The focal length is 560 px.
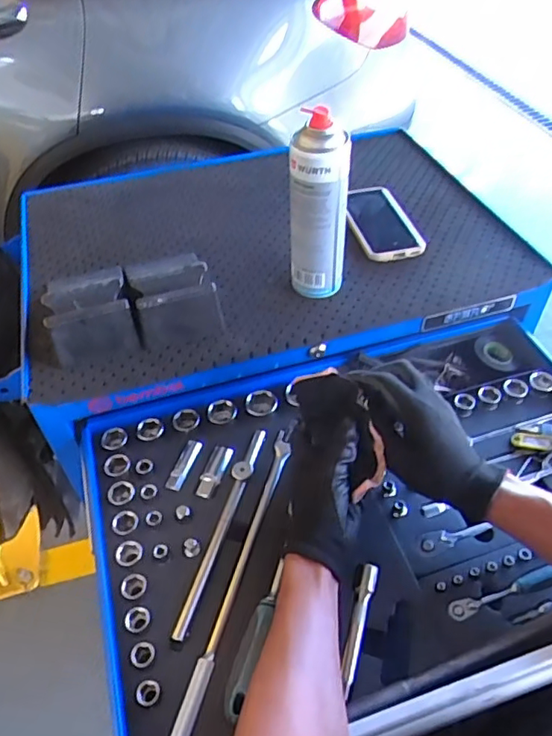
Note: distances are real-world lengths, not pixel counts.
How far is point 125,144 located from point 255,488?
44.61 inches

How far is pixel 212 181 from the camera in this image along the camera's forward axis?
930mm

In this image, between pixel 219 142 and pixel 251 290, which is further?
pixel 219 142

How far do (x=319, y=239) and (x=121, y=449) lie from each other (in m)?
0.33

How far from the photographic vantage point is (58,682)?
1272 millimetres

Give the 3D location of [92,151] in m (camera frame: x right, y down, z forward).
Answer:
(-0.473, -0.558, 1.447)

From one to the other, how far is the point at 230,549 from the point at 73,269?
1.420ft

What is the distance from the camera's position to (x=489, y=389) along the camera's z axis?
687 mm

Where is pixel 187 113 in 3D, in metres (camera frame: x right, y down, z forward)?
(-0.220, -0.635, 1.396)

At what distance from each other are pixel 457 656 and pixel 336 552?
0.13 metres

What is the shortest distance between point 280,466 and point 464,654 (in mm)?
254

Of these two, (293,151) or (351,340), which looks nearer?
(293,151)

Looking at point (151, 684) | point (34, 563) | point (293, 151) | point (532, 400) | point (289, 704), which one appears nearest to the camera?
point (289, 704)

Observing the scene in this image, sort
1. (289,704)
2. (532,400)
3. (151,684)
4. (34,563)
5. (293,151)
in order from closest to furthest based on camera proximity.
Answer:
(289,704)
(151,684)
(293,151)
(532,400)
(34,563)

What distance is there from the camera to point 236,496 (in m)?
0.61

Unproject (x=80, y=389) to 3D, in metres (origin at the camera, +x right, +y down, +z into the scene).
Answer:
(-0.215, 0.023, 0.616)

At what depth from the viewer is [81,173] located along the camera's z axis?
1.57 m

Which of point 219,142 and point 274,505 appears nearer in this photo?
point 274,505

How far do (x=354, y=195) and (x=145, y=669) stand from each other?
0.67 meters

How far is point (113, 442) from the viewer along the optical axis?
26.27 inches

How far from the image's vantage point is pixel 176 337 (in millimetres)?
654

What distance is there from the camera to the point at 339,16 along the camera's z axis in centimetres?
144.1

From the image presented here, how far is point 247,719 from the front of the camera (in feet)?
1.23
